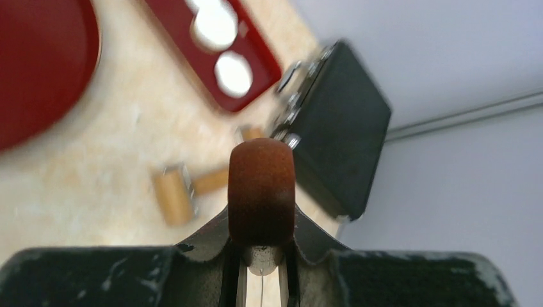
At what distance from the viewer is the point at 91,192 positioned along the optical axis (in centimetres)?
28.1

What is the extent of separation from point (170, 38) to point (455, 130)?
1.868 ft

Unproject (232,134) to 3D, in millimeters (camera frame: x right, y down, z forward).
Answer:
(-58, -30, 406)

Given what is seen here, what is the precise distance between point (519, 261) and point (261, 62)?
468 millimetres

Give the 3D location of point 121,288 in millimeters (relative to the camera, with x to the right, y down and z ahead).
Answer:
(-17, 15, 31)

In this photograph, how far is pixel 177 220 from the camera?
0.306 meters

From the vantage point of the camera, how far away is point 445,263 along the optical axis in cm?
3.3

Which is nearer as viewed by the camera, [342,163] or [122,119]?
[122,119]

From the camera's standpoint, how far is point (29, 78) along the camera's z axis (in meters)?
0.263

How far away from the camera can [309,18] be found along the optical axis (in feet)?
1.865

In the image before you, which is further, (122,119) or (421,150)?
(421,150)

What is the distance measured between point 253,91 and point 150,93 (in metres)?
0.162

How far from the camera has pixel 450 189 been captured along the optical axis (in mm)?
494

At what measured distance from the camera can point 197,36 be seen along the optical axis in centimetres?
39.4

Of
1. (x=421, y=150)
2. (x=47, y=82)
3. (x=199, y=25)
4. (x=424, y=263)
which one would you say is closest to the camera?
(x=424, y=263)

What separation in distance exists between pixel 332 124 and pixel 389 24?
233 mm

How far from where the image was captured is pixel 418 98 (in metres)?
0.598

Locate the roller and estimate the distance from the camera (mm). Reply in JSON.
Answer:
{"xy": [175, 196], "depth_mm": 305}
